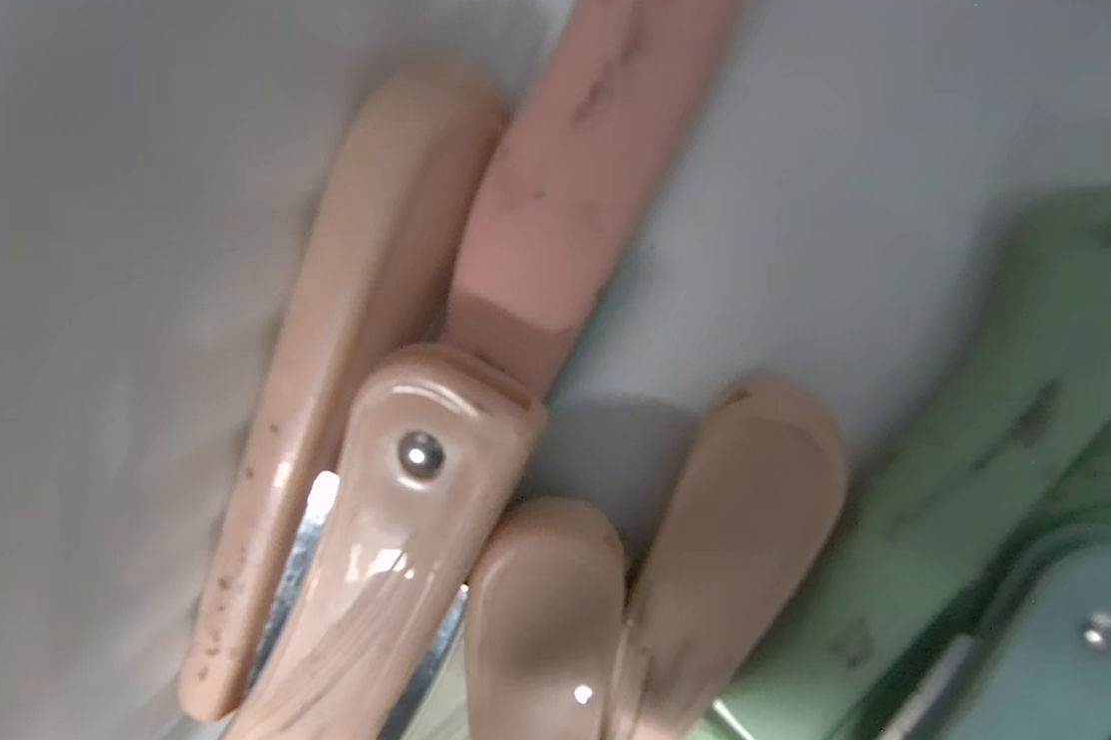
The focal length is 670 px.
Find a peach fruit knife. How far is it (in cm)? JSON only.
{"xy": [539, 738], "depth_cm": 9.8}
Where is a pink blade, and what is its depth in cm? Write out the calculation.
Position in the image: (597, 138)
Edges: (532, 88), (682, 149)
Apparent size = √((682 - 532)² + (149 - 88)²) = 162 px
Real size ≈ 1.8 cm
Depth = focal length × real size / apparent size = 670 × 1.8 / 162 = 7.4 cm
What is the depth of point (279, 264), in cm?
8.0
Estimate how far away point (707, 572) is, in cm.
9.6
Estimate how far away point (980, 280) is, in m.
0.087
